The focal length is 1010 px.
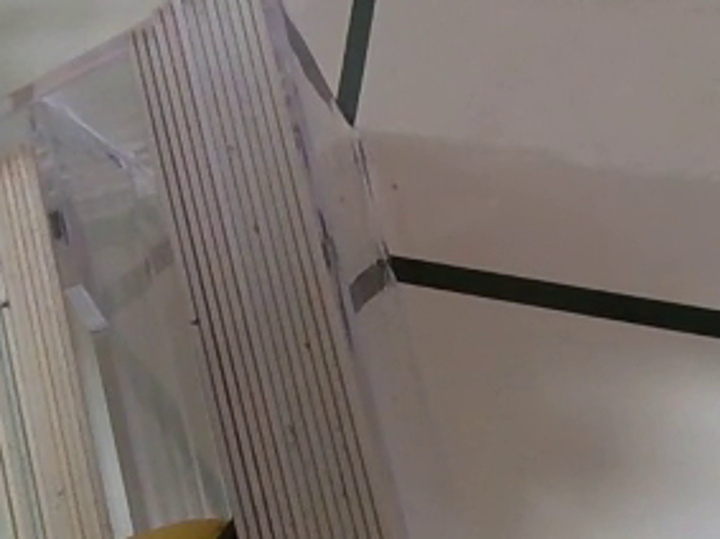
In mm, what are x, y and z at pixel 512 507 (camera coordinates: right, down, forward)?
(23, 36, 153)

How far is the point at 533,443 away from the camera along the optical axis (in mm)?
151

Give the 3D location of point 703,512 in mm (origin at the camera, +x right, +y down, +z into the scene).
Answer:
(49, 35, 141)

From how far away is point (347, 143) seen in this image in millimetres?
162

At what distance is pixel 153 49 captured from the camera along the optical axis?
0.095 meters

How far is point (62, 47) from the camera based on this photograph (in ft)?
0.618

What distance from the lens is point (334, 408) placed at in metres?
0.085

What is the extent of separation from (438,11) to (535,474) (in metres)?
0.074

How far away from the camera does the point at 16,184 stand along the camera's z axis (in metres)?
0.113

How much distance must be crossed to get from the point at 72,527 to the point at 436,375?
0.211ft

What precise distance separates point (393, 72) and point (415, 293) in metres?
0.036

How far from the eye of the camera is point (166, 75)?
0.093m

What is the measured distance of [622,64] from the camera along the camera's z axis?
0.478ft

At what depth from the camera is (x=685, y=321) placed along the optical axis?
14.2 cm

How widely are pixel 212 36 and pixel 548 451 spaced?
86 mm

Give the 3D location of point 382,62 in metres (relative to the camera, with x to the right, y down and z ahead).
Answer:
(0.004, -0.033, 0.162)

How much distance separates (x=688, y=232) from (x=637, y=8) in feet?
0.114

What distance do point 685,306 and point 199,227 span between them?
80 millimetres
